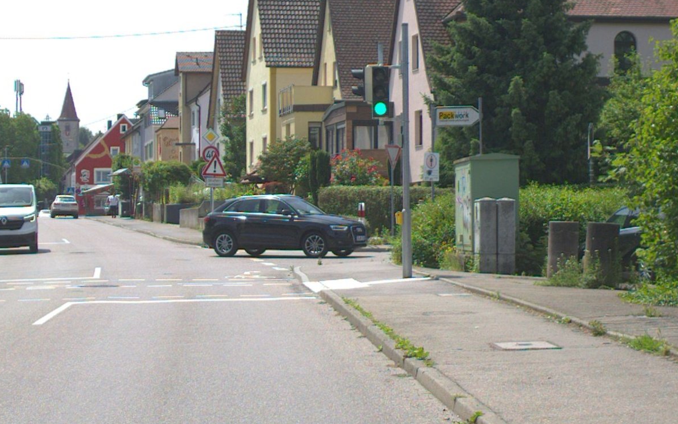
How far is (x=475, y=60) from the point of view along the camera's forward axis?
191 feet

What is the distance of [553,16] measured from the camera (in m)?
57.8

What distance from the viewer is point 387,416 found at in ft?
42.8

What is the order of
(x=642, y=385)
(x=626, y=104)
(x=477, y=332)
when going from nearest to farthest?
(x=642, y=385)
(x=477, y=332)
(x=626, y=104)

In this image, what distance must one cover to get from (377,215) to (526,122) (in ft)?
18.1

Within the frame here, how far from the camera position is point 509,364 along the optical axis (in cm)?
1580

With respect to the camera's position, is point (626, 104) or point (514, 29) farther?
point (626, 104)

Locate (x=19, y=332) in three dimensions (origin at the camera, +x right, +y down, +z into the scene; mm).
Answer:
(-3632, 1363, 22140)

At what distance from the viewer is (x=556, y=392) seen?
13.4 meters

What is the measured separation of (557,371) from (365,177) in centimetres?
5194

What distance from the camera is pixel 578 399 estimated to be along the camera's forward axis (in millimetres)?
13067

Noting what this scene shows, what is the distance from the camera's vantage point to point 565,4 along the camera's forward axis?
191 ft

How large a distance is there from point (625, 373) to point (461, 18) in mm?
57784

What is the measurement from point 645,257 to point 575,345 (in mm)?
10871

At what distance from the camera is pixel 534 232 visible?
119 ft

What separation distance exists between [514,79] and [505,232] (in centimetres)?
2292

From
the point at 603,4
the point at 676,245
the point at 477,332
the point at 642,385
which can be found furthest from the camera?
the point at 603,4

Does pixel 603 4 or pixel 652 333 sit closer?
pixel 652 333

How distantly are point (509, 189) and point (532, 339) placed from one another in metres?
18.6

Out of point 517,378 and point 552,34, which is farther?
point 552,34

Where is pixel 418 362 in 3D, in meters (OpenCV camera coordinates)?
(0.67, 1.27, 16.64)

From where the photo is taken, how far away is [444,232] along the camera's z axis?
40.2 m

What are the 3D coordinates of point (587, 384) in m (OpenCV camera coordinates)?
(1.75, 1.20, 13.86)
